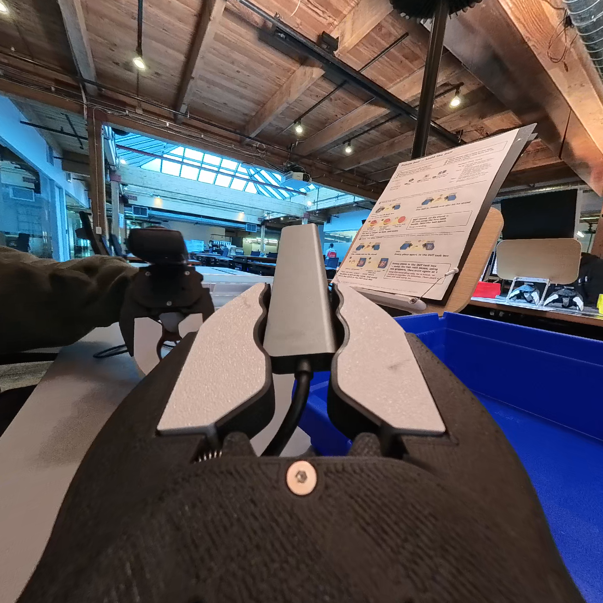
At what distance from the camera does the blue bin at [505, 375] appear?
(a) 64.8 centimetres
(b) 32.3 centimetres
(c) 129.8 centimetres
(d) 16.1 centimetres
b
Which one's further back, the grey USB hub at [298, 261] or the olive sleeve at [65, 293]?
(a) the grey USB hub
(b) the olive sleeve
b
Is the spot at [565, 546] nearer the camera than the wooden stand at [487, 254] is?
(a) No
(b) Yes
b
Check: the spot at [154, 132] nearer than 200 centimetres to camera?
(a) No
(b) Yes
a
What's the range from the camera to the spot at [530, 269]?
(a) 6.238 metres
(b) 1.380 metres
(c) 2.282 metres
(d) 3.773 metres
b
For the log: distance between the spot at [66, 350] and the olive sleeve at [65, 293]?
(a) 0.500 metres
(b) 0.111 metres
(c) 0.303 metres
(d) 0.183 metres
b
